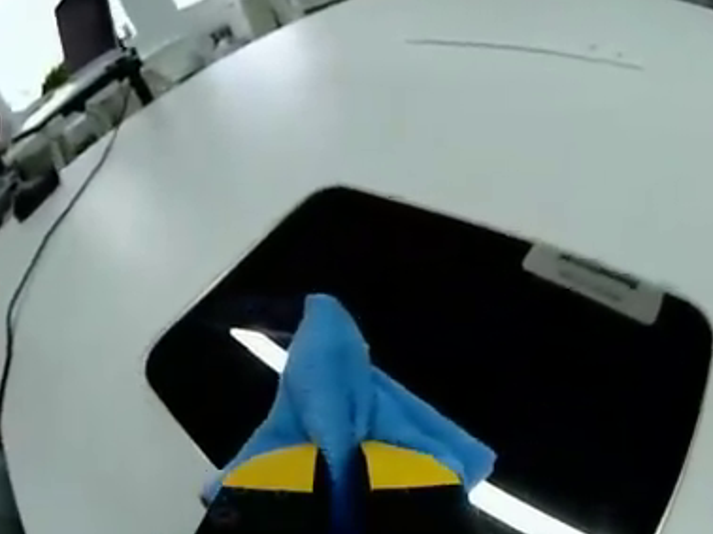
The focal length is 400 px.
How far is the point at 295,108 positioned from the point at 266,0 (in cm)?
414.9

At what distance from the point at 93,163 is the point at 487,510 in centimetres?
63.5

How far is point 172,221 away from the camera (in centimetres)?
28.1

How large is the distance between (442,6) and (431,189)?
58.2 centimetres

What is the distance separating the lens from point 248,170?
0.997 feet

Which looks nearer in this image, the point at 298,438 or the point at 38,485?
the point at 298,438

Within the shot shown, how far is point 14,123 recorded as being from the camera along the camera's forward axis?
6.223ft

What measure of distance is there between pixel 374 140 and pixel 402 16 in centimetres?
46.9

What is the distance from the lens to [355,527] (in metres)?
0.085

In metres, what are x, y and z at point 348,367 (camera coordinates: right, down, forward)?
(-0.002, 0.032, 0.125)

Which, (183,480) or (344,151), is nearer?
(183,480)

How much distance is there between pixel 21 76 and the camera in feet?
8.947

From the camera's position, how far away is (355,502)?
0.089 metres

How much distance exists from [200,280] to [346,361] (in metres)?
0.132

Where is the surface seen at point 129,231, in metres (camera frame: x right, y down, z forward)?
(-0.189, -0.030, 0.294)

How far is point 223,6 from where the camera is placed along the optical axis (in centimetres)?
400.1

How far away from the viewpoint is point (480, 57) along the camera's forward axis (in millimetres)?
366

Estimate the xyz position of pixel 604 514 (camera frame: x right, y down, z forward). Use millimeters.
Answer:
(78, 75, 87)

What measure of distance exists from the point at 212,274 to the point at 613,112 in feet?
1.011

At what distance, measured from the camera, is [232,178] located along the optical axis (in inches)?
11.84

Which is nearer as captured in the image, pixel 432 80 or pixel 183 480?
pixel 183 480

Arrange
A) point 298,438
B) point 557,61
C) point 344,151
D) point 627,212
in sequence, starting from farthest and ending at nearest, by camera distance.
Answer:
point 557,61, point 344,151, point 627,212, point 298,438

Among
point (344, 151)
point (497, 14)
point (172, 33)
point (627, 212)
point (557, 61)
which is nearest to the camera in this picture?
point (627, 212)
